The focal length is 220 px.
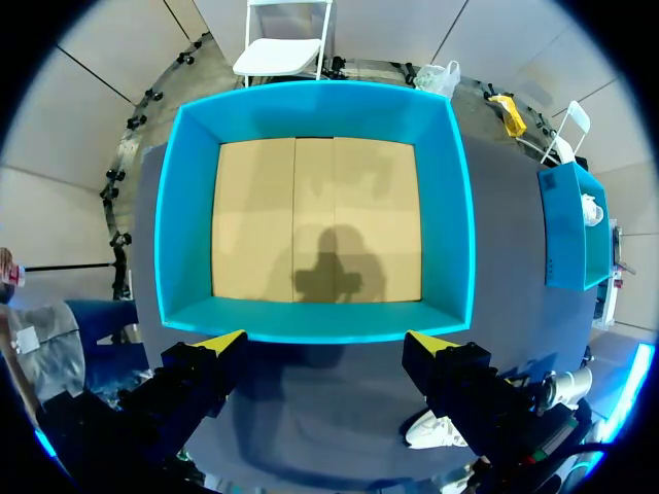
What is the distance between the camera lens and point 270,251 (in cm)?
33.9

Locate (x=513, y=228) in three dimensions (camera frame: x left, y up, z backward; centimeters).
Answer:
(-40.7, 5.0, -34.7)

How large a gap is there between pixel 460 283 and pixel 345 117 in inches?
10.98

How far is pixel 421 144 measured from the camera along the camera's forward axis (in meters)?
0.309

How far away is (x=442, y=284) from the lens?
272mm

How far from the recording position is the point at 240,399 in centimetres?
34.2

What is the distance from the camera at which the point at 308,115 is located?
10.87 inches

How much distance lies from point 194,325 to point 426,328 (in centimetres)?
26.0

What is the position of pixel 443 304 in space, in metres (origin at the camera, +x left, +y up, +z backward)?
(-0.160, -0.072, -0.266)

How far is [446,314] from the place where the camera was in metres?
0.252

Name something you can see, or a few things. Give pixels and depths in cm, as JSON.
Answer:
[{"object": "empty box", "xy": [186, 206], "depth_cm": 26.1}]

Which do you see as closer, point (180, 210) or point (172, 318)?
point (172, 318)

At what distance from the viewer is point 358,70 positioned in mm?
1133

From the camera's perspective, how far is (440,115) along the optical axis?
0.228 meters

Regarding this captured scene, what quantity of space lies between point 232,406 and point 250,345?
0.173m

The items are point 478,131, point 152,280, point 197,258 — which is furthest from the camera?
point 478,131

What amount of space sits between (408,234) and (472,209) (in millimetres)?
140

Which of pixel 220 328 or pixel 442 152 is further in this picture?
pixel 442 152
